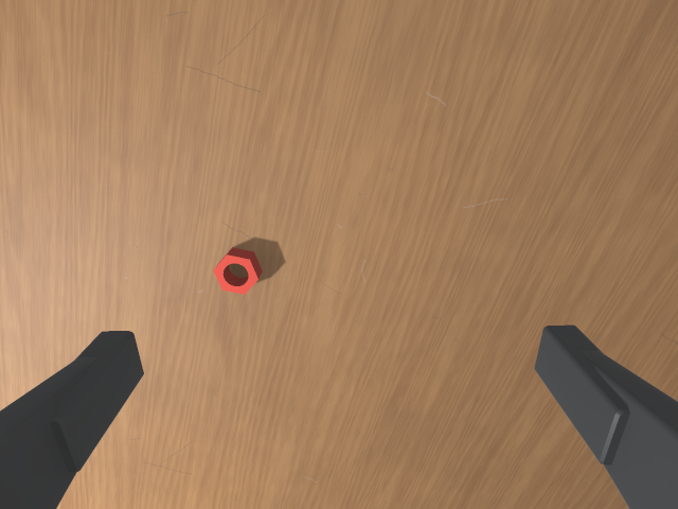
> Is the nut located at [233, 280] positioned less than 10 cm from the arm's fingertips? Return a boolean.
false
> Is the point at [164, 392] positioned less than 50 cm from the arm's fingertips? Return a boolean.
true
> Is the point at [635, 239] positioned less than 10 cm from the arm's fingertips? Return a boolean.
false
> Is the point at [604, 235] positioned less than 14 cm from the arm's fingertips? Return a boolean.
false
